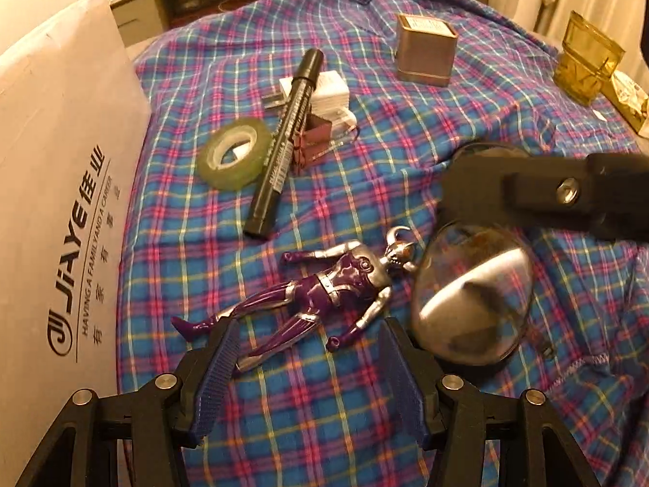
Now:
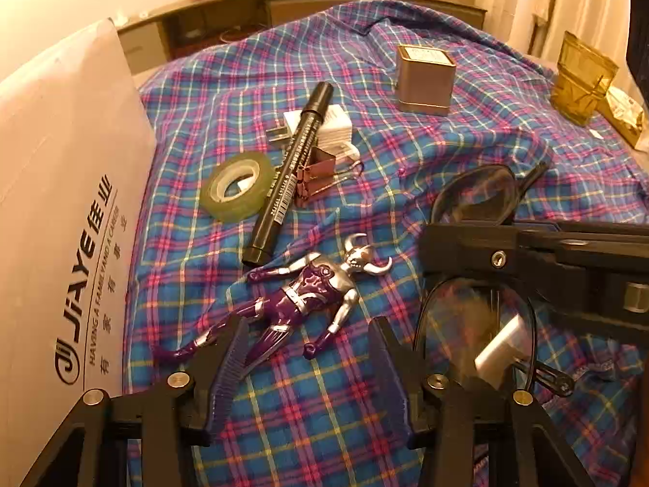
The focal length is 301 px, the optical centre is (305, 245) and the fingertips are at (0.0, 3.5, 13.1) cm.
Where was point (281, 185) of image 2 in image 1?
[278, 153]
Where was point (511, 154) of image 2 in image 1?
[516, 129]
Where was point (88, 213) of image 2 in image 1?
[79, 184]
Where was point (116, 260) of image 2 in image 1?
[109, 230]
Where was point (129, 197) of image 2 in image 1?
[122, 166]
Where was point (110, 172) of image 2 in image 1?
[102, 142]
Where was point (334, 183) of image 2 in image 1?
[331, 148]
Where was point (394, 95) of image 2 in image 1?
[394, 64]
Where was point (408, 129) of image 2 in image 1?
[407, 98]
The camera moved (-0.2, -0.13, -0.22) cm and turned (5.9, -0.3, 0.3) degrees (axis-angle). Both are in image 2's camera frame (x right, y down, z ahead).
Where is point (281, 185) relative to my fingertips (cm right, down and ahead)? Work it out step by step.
Match in image 1: (278, 153)
Lens distortion: small
With the camera's turn undone = (278, 153) rotated by (-5.9, 0.3, -0.3) degrees = (280, 186)
Shift in x = 280 − 281 = -1 px, too small to triangulate
Depth by eye ≈ 15.6 cm
Right of the camera = (x − centre x) × depth / focal length = (281 − 305) × 15.6 / 301 = -1.2 cm
Down from the camera = (y − centre y) × depth / focal length = (185 − 245) × 15.6 / 301 = -3.1 cm
Offset = (right, down, depth) − fingertips = (-1.2, -3.1, 15.6) − (0.0, 3.5, 13.1) = (-1.2, -6.6, 2.5) cm
Between the fingers? no
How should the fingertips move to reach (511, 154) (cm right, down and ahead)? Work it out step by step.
Match in image 1: (516, 129)
Lens distortion: too large to triangulate
Depth by eye ≈ 16.1 cm
Right of the camera ≈ 14.0 cm
Down from the camera ≈ -6.2 cm
Offset = (right, down, depth) − fingertips = (14.0, -6.2, 16.1) − (0.0, 3.5, 13.1) = (14.0, -9.7, 3.0) cm
Between the fingers? no
